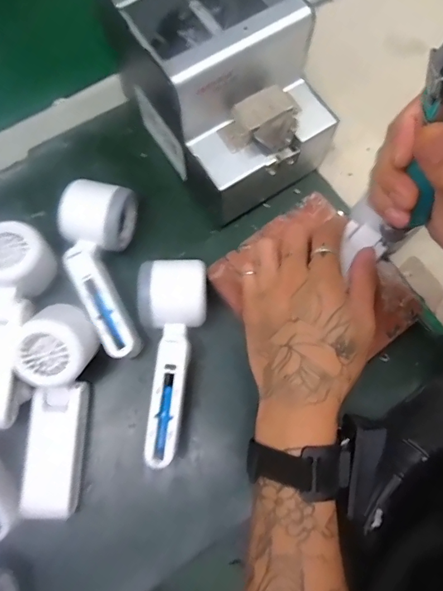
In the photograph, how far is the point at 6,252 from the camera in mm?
368

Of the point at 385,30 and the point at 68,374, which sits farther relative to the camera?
the point at 385,30

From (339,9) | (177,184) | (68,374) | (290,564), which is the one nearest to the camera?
(290,564)

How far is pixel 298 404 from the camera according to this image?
0.307 meters

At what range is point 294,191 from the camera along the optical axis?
43.6 centimetres

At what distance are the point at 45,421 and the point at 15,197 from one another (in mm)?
215

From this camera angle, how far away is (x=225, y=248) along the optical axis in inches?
16.80

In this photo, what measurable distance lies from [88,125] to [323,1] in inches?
11.86

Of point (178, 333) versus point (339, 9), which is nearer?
point (178, 333)

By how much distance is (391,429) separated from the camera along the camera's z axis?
513mm

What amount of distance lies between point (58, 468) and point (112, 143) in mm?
306

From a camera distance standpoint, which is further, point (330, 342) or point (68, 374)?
point (68, 374)

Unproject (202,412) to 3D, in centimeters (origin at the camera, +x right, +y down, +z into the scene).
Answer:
(-1.6, 10.2, 39.0)

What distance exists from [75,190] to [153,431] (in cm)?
21.2

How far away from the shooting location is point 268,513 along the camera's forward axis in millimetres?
302

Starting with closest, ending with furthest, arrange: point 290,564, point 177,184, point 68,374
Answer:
point 290,564, point 68,374, point 177,184

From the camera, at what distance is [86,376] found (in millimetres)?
396

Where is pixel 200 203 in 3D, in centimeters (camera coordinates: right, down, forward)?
(-2.0, -9.1, 43.4)

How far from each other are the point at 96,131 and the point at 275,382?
1.022 feet

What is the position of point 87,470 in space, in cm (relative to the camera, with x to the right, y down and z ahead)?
(-11.2, 14.6, 37.9)

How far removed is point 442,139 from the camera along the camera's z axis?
21.8 centimetres

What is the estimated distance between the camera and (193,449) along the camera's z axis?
37.5 centimetres

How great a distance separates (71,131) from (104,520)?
0.362m
